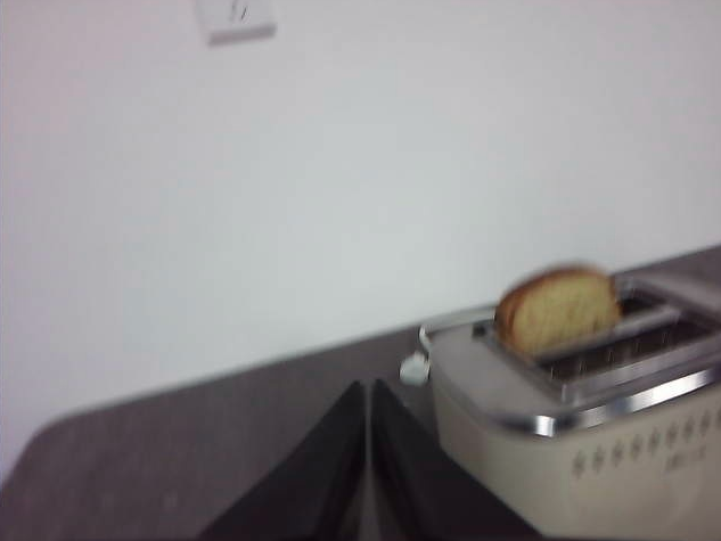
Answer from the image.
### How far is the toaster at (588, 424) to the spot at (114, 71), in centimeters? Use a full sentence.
The distance from the toaster at (588, 424) to the spot at (114, 71) is 66.5 centimeters.

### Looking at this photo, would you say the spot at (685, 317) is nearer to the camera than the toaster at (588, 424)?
No

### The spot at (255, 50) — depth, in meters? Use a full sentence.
The spot at (255, 50) lies at roughly 0.695 meters from the camera.

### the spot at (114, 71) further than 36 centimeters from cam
Yes

